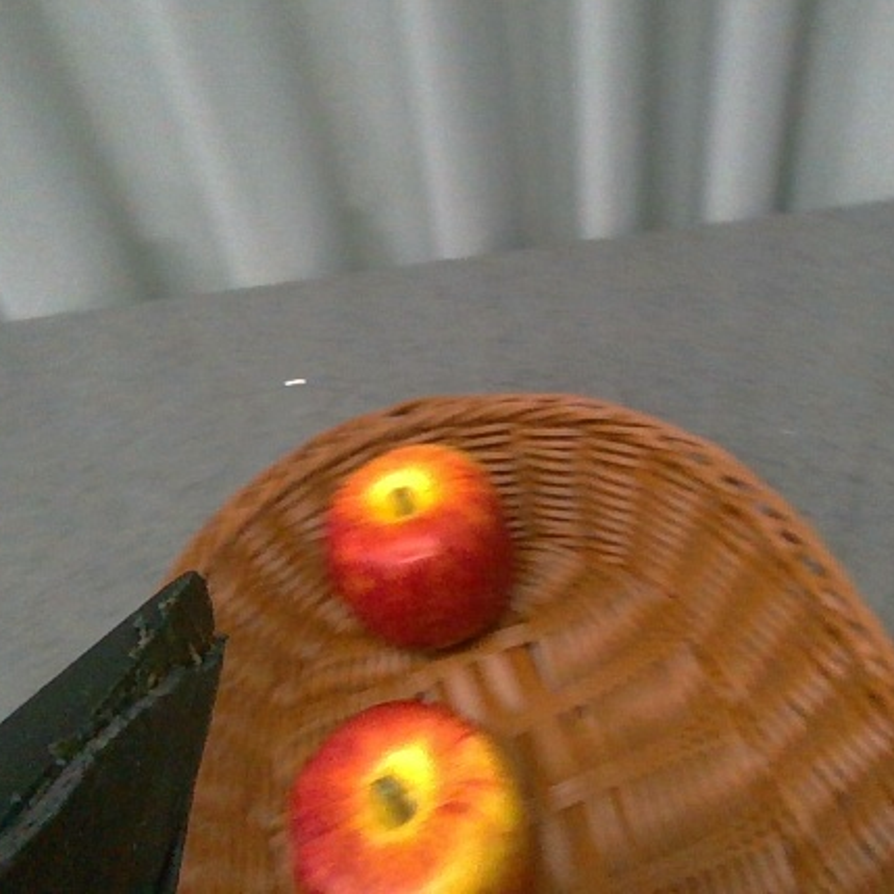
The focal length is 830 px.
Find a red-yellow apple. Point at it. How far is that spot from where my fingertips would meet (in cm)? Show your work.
Where the fingertips would meet: at (541, 582), depth ≈ 10.2 cm
Red-yellow apple: at (407, 805), depth ≈ 22.6 cm
Forward = object depth - fingertip depth = 22.6 - 10.2 = 12.4 cm
Right of the fingertips ≈ -2.5 cm
Down from the fingertips ≈ 8.7 cm
Distance = √(forward² + right² + down²) = √(12.4² + (-2.5)² + 8.7²) = 15.4 cm
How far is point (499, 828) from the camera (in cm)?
21.9
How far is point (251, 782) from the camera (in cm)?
28.5
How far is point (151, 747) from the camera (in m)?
0.082
